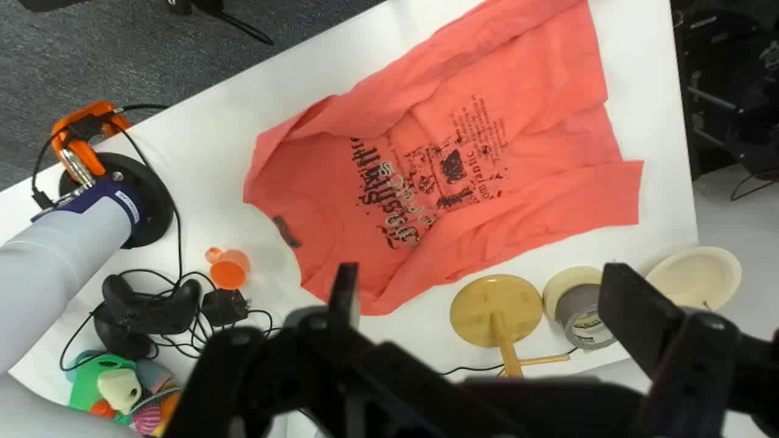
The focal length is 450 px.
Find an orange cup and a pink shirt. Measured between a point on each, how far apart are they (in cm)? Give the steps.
Orange cup: at (228, 260), depth: about 71.4 cm
Pink shirt: at (453, 166), depth: about 66.9 cm
Offset across the image: about 38.2 cm
Depth offset = 71.4 - 66.9 = 4.5 cm
Total distance = sqrt(offset across the image^2 + depth offset^2) = sqrt(38.2^2 + 4.5^2) = 38.5 cm
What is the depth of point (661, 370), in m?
0.090
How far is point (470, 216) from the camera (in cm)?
69.5
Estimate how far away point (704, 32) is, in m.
1.110
